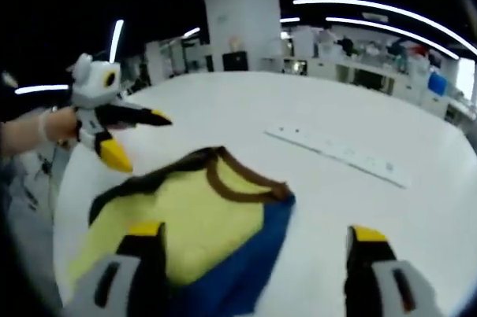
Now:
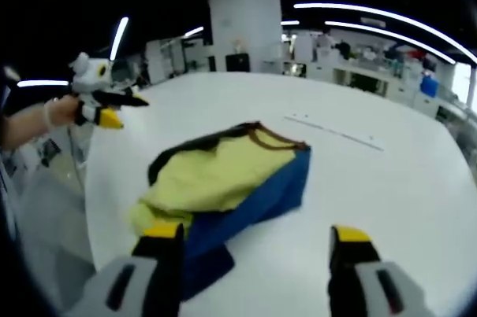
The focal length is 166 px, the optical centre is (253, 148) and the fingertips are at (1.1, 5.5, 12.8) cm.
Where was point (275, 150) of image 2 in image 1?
[238, 202]
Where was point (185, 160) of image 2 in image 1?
[118, 211]
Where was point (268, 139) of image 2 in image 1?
[232, 177]
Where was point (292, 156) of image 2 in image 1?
[261, 219]
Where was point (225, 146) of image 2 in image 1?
[164, 192]
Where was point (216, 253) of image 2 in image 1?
out of view
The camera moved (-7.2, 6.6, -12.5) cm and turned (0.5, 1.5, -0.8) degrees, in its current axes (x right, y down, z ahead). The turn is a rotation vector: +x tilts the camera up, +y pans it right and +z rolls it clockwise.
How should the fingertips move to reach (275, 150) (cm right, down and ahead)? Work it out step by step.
In image 1: (238, 202)
Lens distortion: small
Without the rotation = (238, 202) rotated by (-0.5, -1.5, 0.8) degrees = (233, 204)
Shift in y = 204 − 150 = 54 px
Pixels from centre = 204 − 148 = 56 px
Depth = (focal length × move down − pixels from centre × move ahead) / shift = (166 × 6.6 − 56 × (-12.5)) / 54 = (1095.6 − (-700)) / 54 = 1795.6 / 54 = 33.3 cm
Right of the camera = (x − centre x) × depth / focal length = (275 − 253) × 33.3 / 166 = 4.4 cm
Down from the camera = (y − centre y) × depth / focal length = (150 − 148) × 33.3 / 166 = 0.4 cm
From the fingertips = (right, down, depth) − fingertips = (4.4, 0.4, 33.3) − (1.1, 5.5, 12.8) = (3.3, -5.1, 20.5) cm
If I closed now, would that point be between the fingertips? no
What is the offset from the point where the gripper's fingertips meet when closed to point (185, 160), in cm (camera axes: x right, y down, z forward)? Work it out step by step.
In image 1: (118, 211)
Lens distortion: too large to triangulate
Depth by eye ≈ 28.0 cm
Right of the camera ≈ -12.2 cm
Down from the camera ≈ 2.1 cm
From the fingertips = (right, down, depth) − fingertips = (-12.2, 2.1, 28.0) − (1.1, 5.5, 12.8) = (-13.3, -3.4, 15.2) cm
If I closed now, would that point be between the fingertips? no
